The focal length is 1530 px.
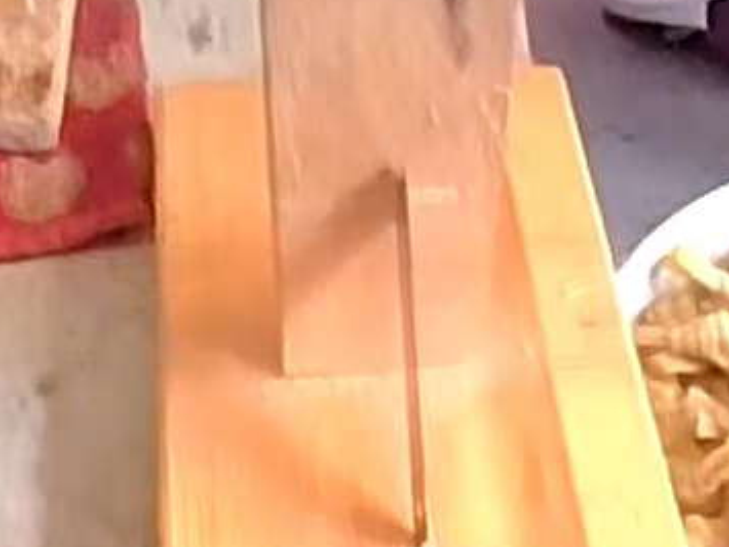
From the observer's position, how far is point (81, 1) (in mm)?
580

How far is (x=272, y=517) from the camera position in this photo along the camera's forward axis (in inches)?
16.35

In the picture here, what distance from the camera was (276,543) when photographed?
0.410m

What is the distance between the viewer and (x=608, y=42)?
121.2cm

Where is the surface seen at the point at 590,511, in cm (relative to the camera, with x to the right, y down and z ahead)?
(6.2, 6.4, 41.7)

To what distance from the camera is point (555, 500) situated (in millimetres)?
418

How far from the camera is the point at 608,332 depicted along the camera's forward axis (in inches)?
18.00

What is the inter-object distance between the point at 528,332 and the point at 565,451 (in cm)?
4.1

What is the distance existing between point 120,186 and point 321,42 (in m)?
0.189

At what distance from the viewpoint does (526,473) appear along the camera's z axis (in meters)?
0.423

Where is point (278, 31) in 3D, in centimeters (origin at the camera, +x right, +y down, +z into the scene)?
(-1.9, -5.3, 33.7)

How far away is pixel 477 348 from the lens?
17.35 inches

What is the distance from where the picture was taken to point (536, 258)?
477mm

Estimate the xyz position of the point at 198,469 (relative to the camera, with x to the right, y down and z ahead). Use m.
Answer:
(-0.046, 0.054, 0.424)

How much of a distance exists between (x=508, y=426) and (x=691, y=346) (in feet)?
0.771

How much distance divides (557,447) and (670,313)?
0.252m
